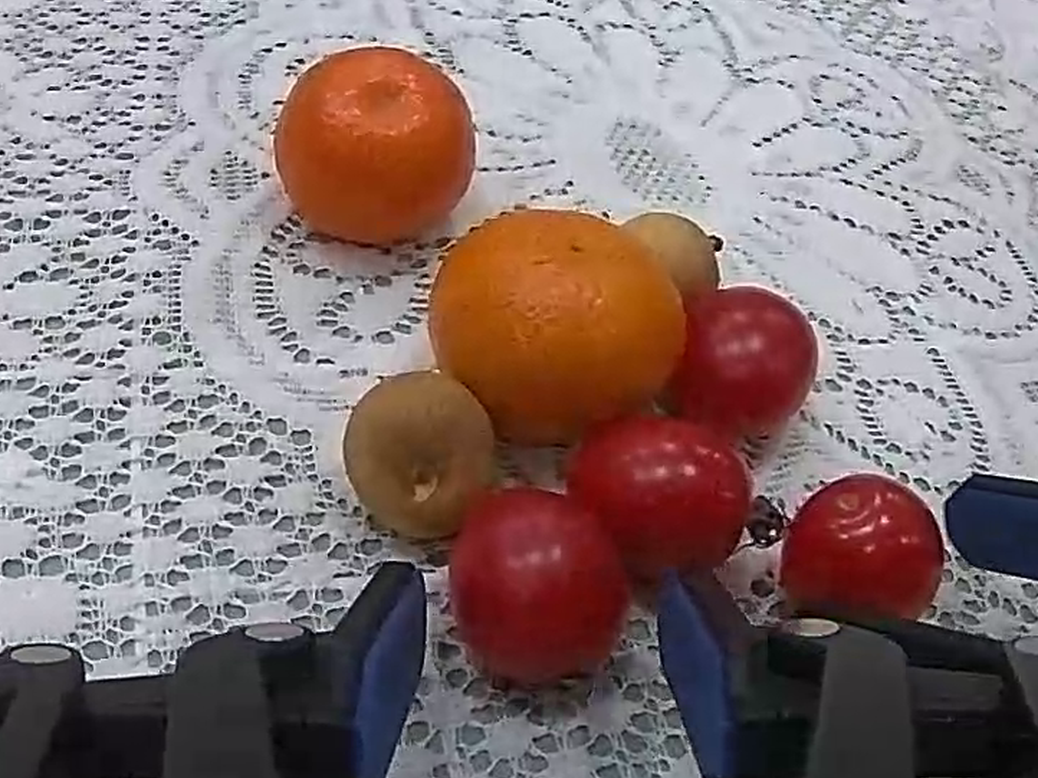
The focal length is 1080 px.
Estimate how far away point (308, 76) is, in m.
0.223
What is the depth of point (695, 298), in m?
0.221
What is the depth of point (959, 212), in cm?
30.7
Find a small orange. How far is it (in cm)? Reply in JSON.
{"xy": [374, 138], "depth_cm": 21.7}
